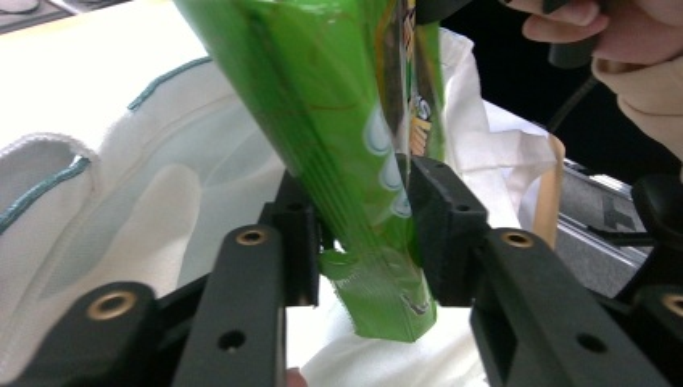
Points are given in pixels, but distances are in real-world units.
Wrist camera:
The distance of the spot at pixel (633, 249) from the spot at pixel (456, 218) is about 1.68 meters.
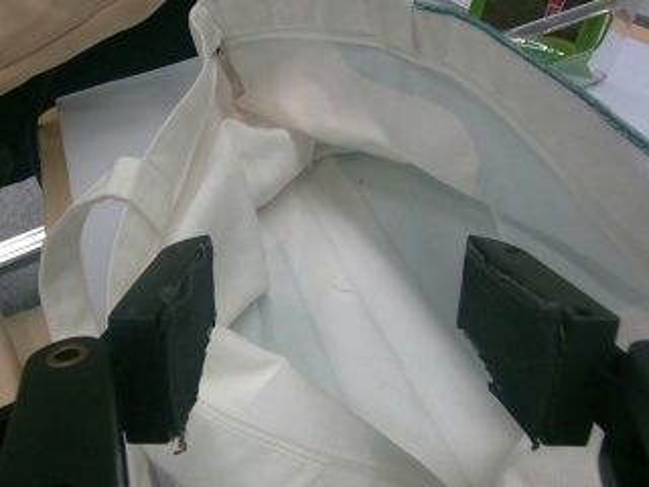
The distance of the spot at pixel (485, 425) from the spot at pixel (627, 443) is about 0.15 meters.
